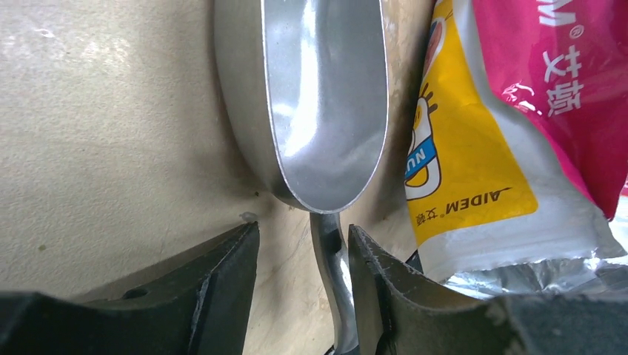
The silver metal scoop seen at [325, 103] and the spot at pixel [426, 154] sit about 0.102 m from each other.
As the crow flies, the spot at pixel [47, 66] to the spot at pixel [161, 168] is 0.043 m.
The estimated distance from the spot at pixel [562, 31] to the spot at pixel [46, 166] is 0.286 m.
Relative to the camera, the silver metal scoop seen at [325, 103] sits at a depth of 0.163 m.
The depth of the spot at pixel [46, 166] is 0.086 m.
